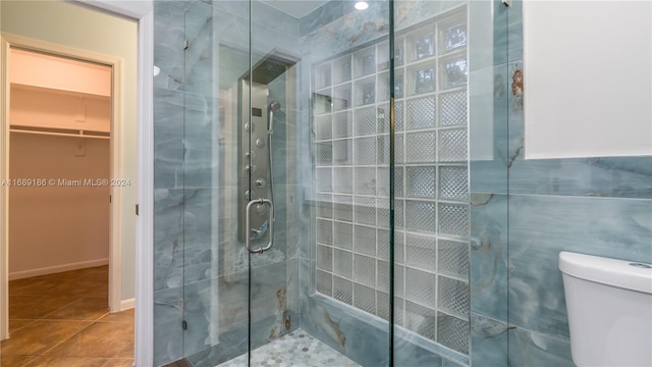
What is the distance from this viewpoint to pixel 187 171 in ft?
5.91

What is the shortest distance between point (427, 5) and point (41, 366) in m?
2.93

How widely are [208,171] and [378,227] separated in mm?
1094

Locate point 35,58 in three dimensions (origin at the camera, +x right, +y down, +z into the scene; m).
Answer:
(-2.99, -1.28, 3.01)

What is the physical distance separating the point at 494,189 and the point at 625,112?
48 centimetres

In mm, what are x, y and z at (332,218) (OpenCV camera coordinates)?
(43, 226, 1887)

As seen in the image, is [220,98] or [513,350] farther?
[220,98]

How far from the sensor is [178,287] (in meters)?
1.78

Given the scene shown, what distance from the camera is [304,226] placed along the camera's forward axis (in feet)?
6.33

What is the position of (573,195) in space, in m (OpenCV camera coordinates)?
(0.91, 0.04, 1.08)

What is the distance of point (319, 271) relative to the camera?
6.31 feet

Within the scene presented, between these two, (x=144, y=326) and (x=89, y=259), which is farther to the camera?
(x=89, y=259)

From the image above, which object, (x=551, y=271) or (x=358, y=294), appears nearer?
(x=551, y=271)

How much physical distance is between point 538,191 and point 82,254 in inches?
178

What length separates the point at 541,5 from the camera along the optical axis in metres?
1.17

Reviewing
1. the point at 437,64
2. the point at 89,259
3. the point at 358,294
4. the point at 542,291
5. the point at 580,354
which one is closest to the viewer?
the point at 580,354

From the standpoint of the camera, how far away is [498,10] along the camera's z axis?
1.27 metres

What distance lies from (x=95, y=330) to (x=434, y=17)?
3010 millimetres

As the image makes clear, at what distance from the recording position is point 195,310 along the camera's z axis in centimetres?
179

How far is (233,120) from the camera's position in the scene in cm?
176

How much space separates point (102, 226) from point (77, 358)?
2264 millimetres

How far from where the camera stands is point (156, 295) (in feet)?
5.59

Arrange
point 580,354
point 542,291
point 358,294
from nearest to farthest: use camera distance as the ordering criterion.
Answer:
point 580,354
point 542,291
point 358,294
